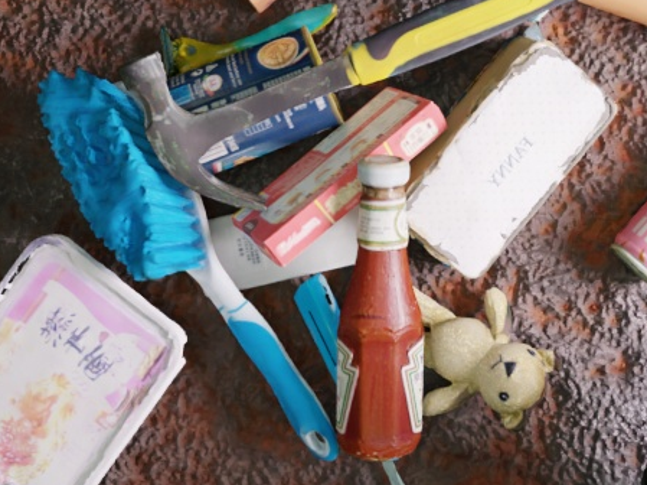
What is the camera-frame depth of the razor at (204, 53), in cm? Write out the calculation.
Opposite edges: (160, 50), (329, 24)
Physical size across the view: about 12.4 cm
Size in the image = sqrt((329 - 160)^2 + (50 - 24)^2) = 171 px
Focal length: about 1320 px
Distance = focal length * physical size / size in the image = 1320 * 12.4 / 171 = 95.7 cm
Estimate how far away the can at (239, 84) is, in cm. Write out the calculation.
Opposite edges: (171, 95), (315, 40)
Physical size across the view: about 10.9 cm
Size in the image = sqrt((315 - 171)^2 + (95 - 40)^2) = 154 px
Distance = focal length * physical size / size in the image = 1320 * 10.9 / 154 = 93.4 cm
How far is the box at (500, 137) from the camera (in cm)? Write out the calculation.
Opposite edges: (576, 63), (423, 246)
Physical size across the view: about 17.0 cm
Size in the image = sqrt((576 - 423)^2 + (246 - 63)^2) = 239 px
Distance = focal length * physical size / size in the image = 1320 * 17.0 / 239 = 93.9 cm
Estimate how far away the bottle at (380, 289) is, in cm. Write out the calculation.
Opposite edges: (388, 156), (378, 461)
Physical size across the view: about 20.7 cm
Size in the image = sqrt((388 - 378)^2 + (461 - 156)^2) = 305 px
Distance = focal length * physical size / size in the image = 1320 * 20.7 / 305 = 89.6 cm
